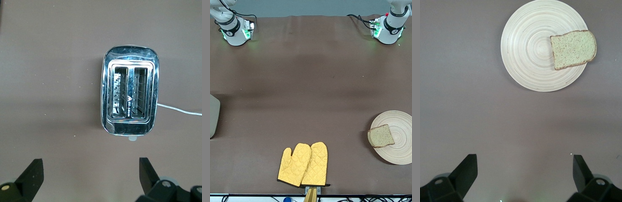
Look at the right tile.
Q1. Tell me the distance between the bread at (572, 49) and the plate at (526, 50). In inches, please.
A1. 6.4 in

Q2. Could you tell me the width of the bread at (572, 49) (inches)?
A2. 5.6 in

